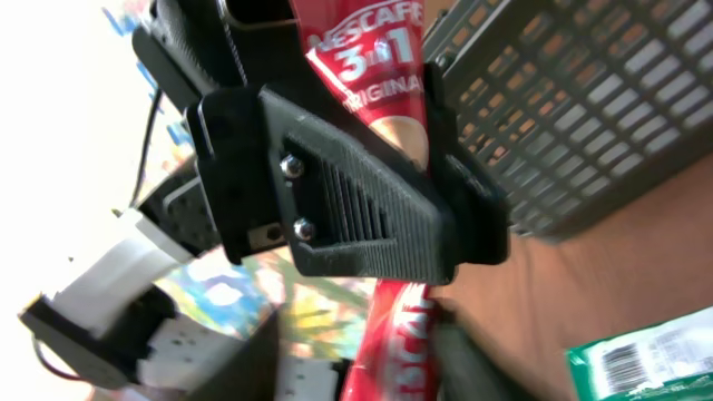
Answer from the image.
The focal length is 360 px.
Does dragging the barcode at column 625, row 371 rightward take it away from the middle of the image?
Yes.
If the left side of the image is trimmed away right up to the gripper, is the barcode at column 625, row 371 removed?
No.
